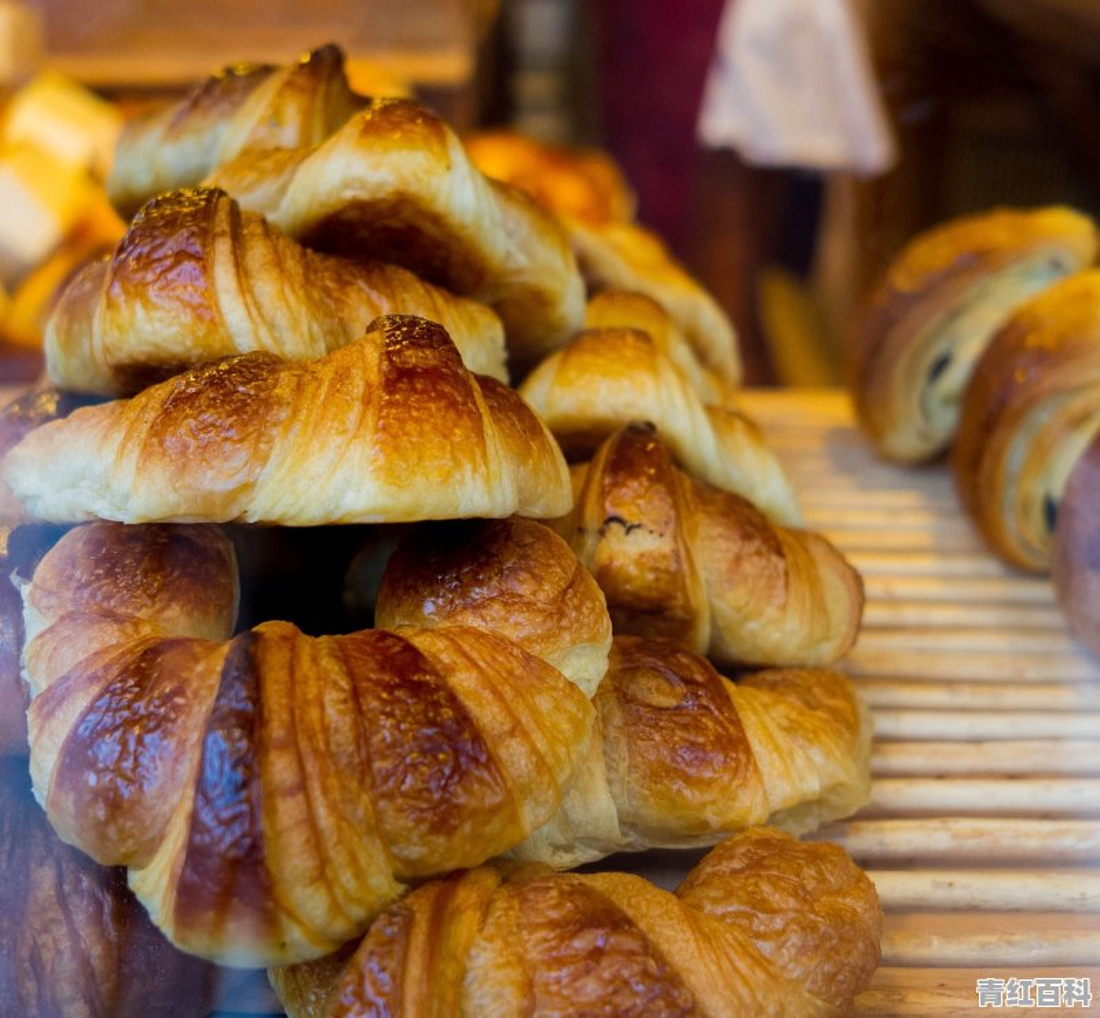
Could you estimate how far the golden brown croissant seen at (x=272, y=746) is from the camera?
37.6cm
